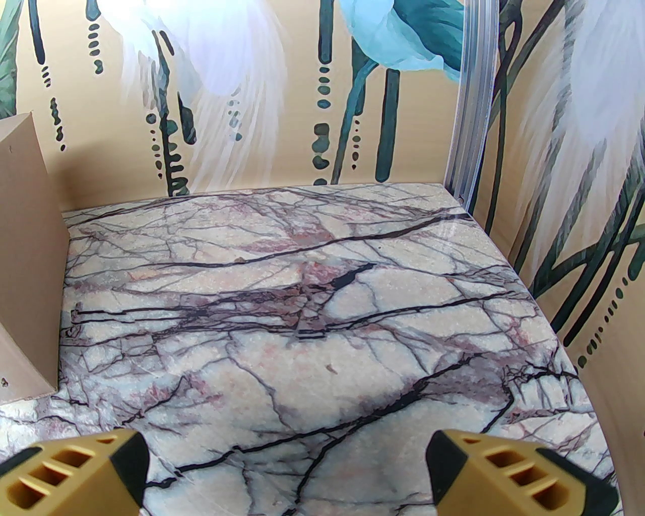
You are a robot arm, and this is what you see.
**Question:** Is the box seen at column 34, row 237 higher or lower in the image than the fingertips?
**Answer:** Higher.

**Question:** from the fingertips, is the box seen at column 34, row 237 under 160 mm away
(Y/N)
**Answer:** N.

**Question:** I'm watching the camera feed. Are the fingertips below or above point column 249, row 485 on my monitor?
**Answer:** Above.

